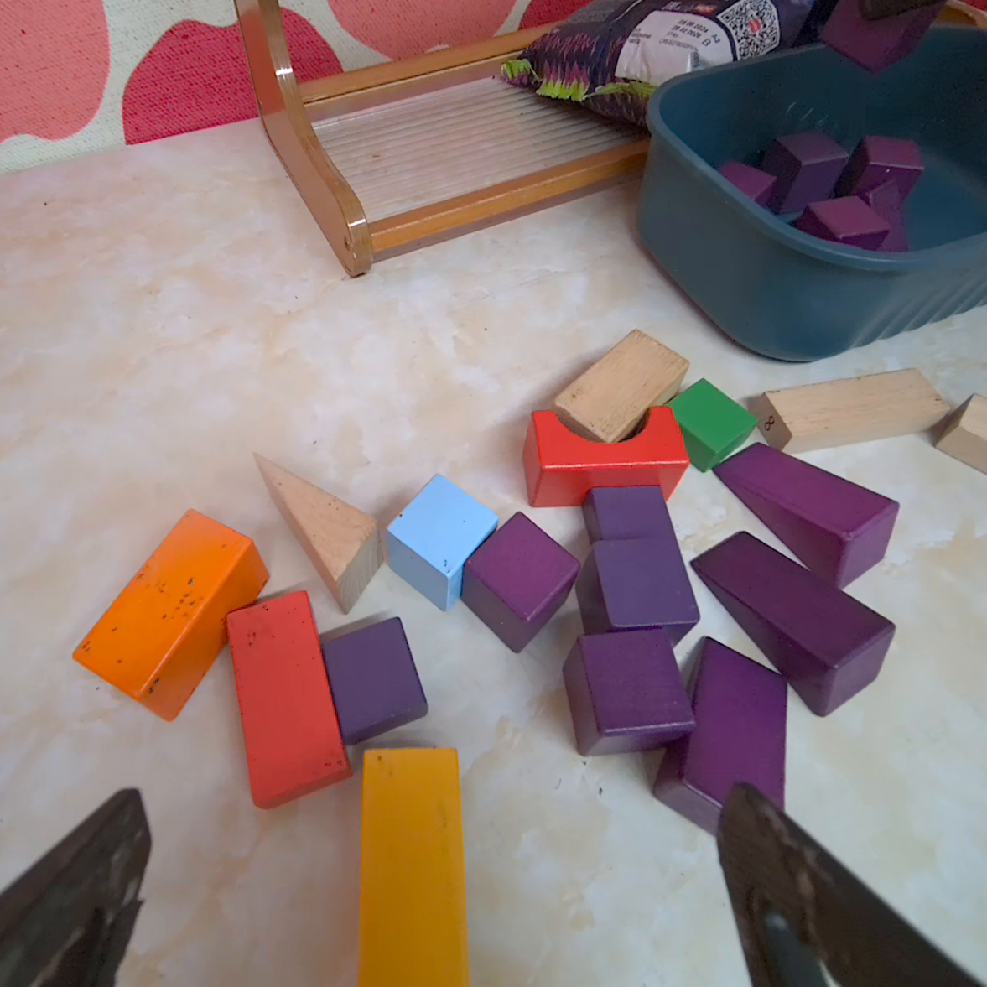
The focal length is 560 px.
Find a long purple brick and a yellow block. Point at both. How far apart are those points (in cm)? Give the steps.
Long purple brick: pixel (818, 634), depth: about 19.0 cm
Yellow block: pixel (411, 885), depth: about 15.6 cm
Difference across the image: about 14.8 cm
Depth difference = 19.0 - 15.6 = 3.4 cm
Distance = sqrt(difference across the image^2 + depth difference^2) = sqrt(14.8^2 + 3.4^2) = 15.2 cm
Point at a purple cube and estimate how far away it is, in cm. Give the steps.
Position in the image: (735, 749)
Opposite edges: (705, 829), (763, 667)
Span in the image = sqrt((763 - 705)^2 + (829 - 667)^2) = 172 px
Real span: about 5.4 cm
Depth = focal length * real span / span in the image = 560 * 5.4 / 172 = 17.6 cm
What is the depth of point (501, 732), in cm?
19.3
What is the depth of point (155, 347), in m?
0.295
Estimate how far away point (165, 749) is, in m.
0.192
